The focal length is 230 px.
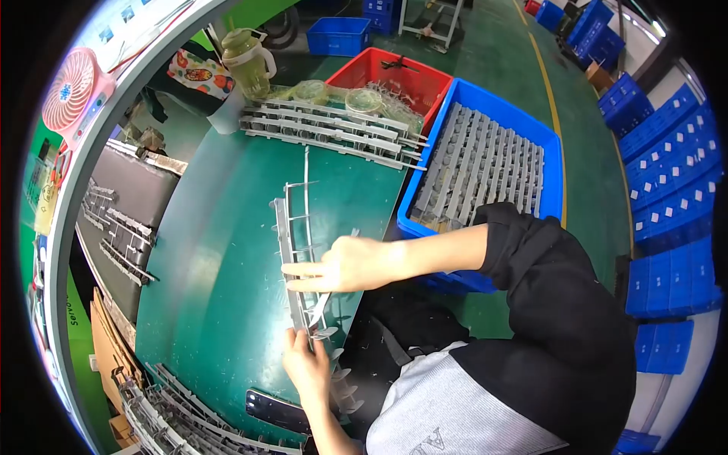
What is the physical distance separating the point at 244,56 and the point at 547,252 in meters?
0.71

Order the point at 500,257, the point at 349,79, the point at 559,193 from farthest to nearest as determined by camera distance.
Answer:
the point at 349,79, the point at 559,193, the point at 500,257

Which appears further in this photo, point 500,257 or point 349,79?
point 349,79

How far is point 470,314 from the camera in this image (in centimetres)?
116.3

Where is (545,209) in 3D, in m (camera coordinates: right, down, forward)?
(0.486, -0.066, 0.537)

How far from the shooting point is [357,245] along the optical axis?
0.28 metres

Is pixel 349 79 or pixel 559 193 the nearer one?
pixel 559 193

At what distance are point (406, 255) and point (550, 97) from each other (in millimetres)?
2767

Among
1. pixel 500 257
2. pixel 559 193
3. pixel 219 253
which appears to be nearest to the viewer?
pixel 500 257

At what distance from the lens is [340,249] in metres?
0.27

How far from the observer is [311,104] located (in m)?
0.48

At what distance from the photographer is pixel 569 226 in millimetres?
1262

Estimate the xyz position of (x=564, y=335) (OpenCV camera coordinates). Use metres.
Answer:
(0.178, 0.097, 0.150)

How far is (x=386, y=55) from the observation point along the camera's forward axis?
1007 millimetres

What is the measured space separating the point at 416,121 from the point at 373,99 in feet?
0.40

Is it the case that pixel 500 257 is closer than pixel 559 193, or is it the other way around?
pixel 500 257

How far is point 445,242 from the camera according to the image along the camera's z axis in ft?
0.94

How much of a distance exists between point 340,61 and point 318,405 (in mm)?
2244

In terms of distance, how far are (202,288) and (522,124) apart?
103.5cm

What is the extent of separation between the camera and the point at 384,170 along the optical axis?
1.635 feet

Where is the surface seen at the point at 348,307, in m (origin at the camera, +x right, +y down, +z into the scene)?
(-0.055, 0.142, 0.428)

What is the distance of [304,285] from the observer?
274 mm

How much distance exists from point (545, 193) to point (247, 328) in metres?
0.87
